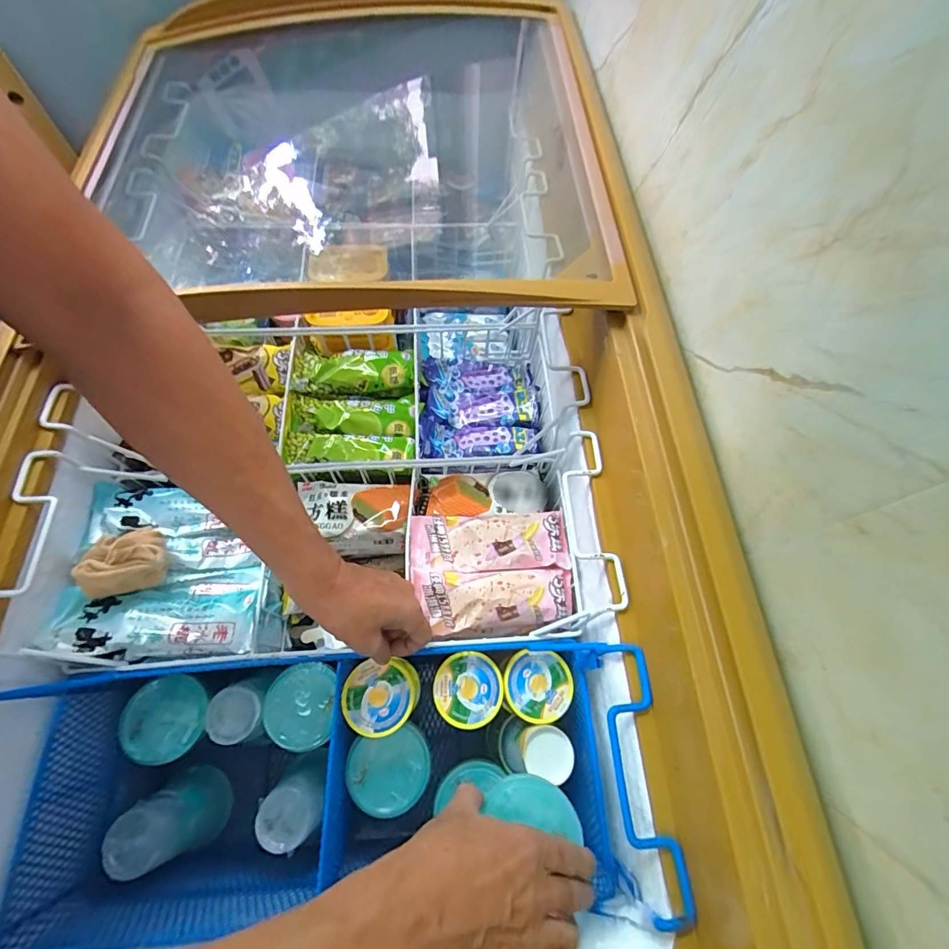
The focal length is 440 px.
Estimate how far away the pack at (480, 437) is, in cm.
62.3
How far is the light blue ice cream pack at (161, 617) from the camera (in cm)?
46.0
